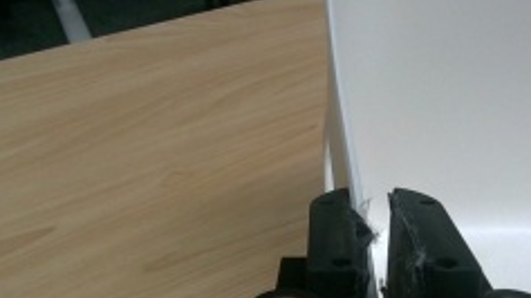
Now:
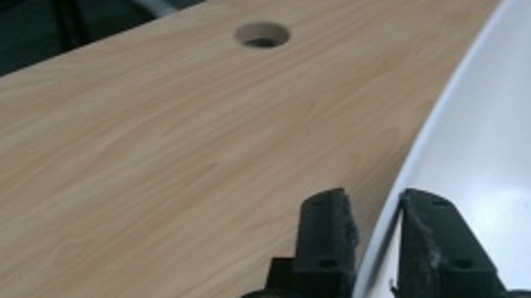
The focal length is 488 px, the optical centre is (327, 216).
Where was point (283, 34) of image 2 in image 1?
hidden
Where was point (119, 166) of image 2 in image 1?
[231, 114]
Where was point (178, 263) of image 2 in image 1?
[263, 204]
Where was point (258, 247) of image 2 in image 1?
hidden
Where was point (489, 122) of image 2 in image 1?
out of view
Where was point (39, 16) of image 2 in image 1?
out of view
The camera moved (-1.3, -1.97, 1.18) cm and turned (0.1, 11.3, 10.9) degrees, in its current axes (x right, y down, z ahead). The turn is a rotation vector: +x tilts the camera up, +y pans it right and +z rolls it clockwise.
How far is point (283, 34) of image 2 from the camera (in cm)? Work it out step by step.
Match in image 1: hidden, so can't triangulate
Estimated depth ≈ 44.6 cm
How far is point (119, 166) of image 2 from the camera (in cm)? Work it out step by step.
Match in image 1: (231, 114)
Lens distortion: small
Without the rotation = (231, 114) rotated by (-0.1, -11.3, -10.9) degrees = (107, 139)
Disparity in y = 139 − 166 = -27 px
Pixels from centre = 139 − 216 = -77 px
Depth = (focal length × move down − pixels from centre × move ahead) ÷ disparity = (488 × (-1.97) − (-77) × 1.18) ÷ (-27) = (-961.36 − (-90.86)) ÷ (-27) = -870.5 ÷ (-27) = 32.2 cm
